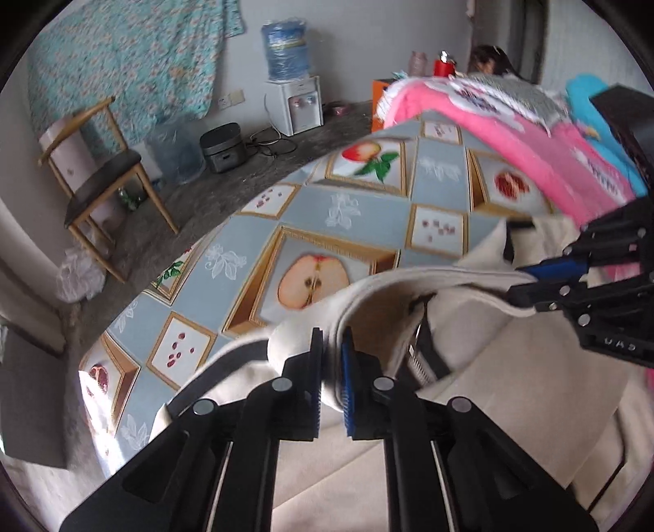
At what distance from the camera does the point at (450, 327) appear (centimeters)? Tell me briefly.
Roughly 18.2 centimeters from the viewpoint.
Now find how far the point at (450, 327) is from the point at (328, 470). (Unit: centimeters) Tell me briefly.
They're about 14.1 centimeters apart.
What's the depth of the point at (487, 135) in this frame (centimeters)? Tell me briefly.
About 32.4 centimeters.
Which of the point at (127, 366) and the point at (164, 181) is at the greater distance from the camera? Tell me briefly.
The point at (164, 181) lies farther out.
Under 70 centimeters from the camera, the point at (258, 107)? True or false?
False.
The point at (221, 327) — depth (centimeters)? Tell me briefly.
Somewhere near 21.3 centimeters.
Depth reading at the point at (328, 470) (centimeters)? Tell me briefly.
Estimated at 12.9 centimeters.
